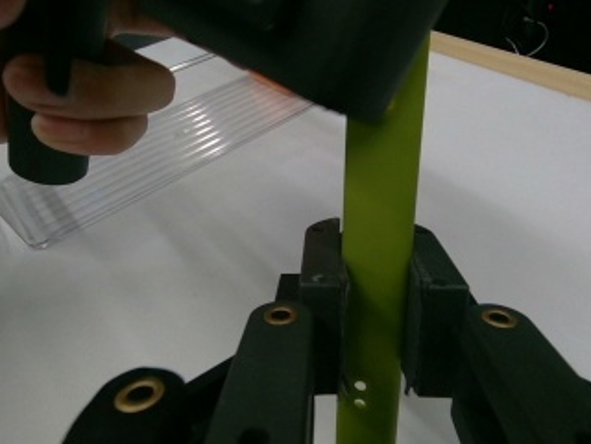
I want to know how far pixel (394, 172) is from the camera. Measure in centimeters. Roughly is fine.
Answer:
about 8 cm
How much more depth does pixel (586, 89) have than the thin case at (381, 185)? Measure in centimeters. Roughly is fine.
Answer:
about 29 cm
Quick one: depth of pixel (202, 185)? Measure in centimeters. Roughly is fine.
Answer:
about 28 cm
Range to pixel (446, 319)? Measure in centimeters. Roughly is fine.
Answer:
about 8 cm
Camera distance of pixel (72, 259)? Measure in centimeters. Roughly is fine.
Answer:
about 25 cm
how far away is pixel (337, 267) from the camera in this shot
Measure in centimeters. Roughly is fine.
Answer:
about 8 cm
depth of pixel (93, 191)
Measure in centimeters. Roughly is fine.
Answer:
about 29 cm
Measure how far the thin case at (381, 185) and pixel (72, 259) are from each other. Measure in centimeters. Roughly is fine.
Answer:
about 22 cm
